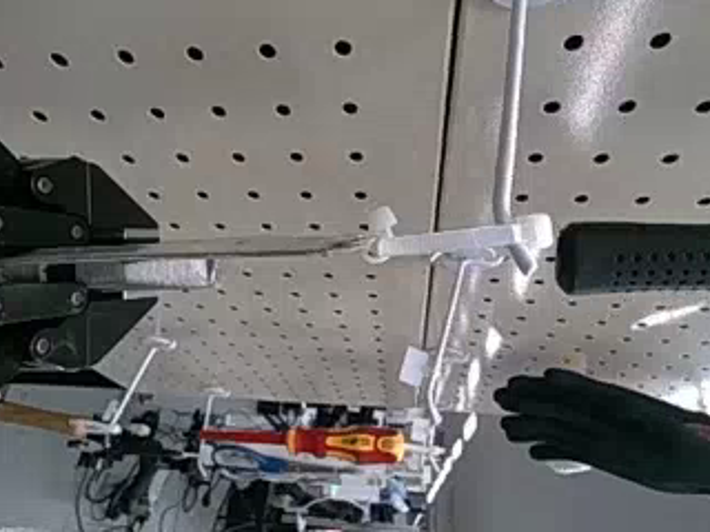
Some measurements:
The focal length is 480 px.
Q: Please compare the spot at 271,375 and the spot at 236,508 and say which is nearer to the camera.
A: spot at 271,375
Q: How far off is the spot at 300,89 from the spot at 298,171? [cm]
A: 5.1
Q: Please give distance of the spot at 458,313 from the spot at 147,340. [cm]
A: 30.2
